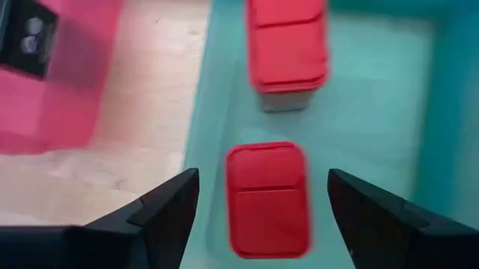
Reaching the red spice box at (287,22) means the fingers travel 16 millimeters right, 68 millimeters up and 63 millimeters forward.
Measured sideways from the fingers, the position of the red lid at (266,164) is 4 millimeters right.
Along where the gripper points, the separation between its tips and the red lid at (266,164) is 30 millimeters.
